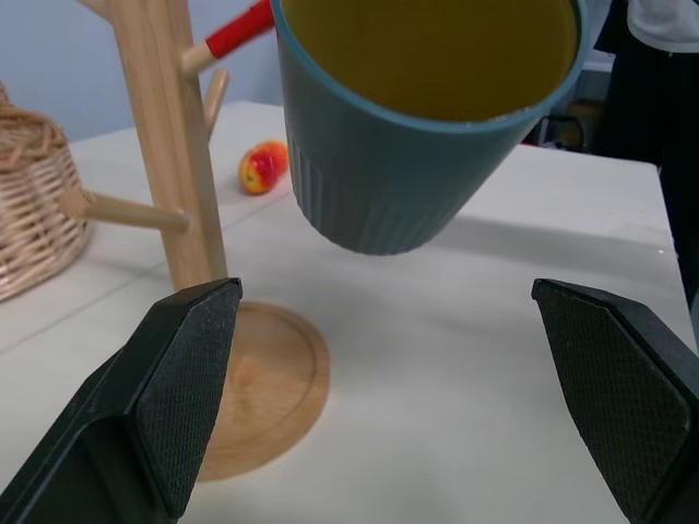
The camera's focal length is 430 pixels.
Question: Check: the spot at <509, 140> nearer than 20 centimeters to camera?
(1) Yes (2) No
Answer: (1) Yes

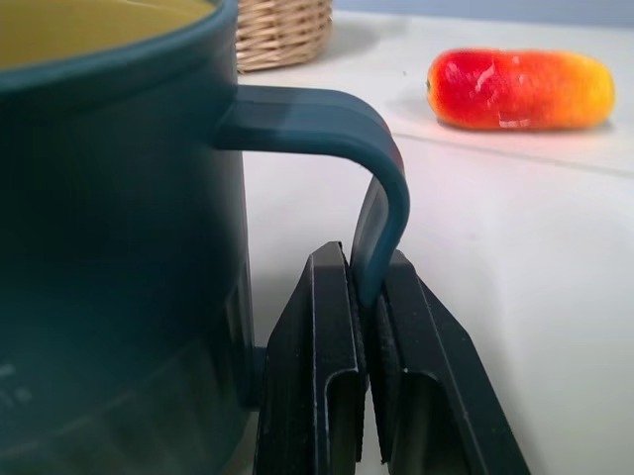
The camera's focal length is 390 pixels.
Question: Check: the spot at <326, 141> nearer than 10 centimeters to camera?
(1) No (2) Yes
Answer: (2) Yes

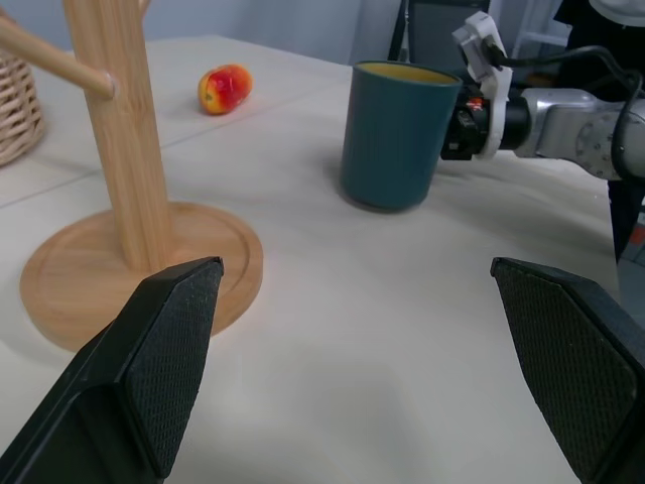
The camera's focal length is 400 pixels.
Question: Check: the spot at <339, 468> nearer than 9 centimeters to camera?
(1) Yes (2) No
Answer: (2) No

